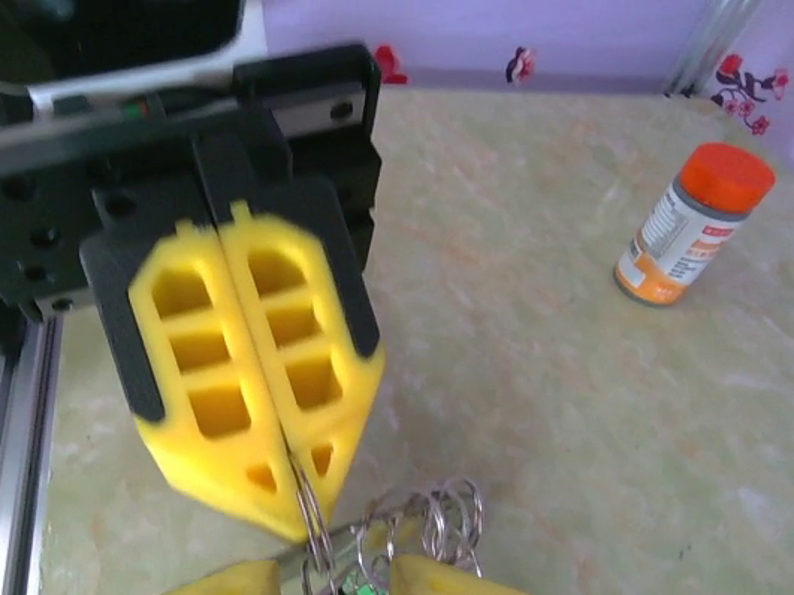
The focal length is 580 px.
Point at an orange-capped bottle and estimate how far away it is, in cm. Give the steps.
Position in the image: (687, 223)
Opposite edges: (660, 197), (720, 247)
Size in the image = √((720 − 660)² + (247 − 197)²) = 78 px
Actual size ≈ 5.2 cm
Depth = focal length × actual size / size in the image = 580 × 5.2 / 78 = 38.7 cm
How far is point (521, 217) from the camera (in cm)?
49.1
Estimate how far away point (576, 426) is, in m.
0.361
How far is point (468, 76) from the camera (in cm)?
71.0
